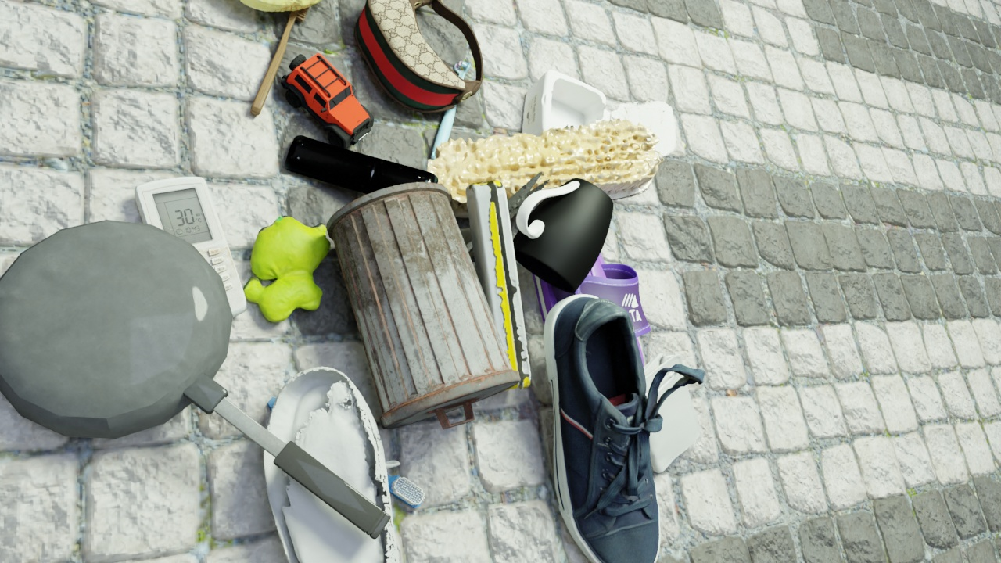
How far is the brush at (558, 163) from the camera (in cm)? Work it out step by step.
Edge pixels: (427, 170), (657, 145)
True size across the view: about 25.8 cm
Apparent size = sqrt((657 - 427)^2 + (170 - 145)^2) = 231 px
Focal length: about 720 px
Depth = focal length * true size / apparent size = 720 * 25.8 / 231 = 80.4 cm
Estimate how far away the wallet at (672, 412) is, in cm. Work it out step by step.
Edge pixels: (660, 356), (668, 466)
True size across the view: about 12.4 cm
Apparent size = sqrt((668 - 660)^2 + (466 - 356)^2) = 110 px
Depth = focal length * true size / apparent size = 720 * 12.4 / 110 = 81.2 cm
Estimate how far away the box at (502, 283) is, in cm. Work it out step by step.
Edge pixels: (490, 181), (519, 385)
True size across the view: about 20.5 cm
Apparent size = sqrt((519 - 490)^2 + (385 - 181)^2) = 206 px
Depth = focal length * true size / apparent size = 720 * 20.5 / 206 = 71.7 cm
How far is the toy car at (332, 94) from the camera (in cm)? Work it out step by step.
Edge pixels: (290, 63), (364, 136)
True size across the view: about 10.7 cm
Apparent size = sqrt((364 - 290)^2 + (136 - 63)^2) = 104 px
Depth = focal length * true size / apparent size = 720 * 10.7 / 104 = 74.1 cm
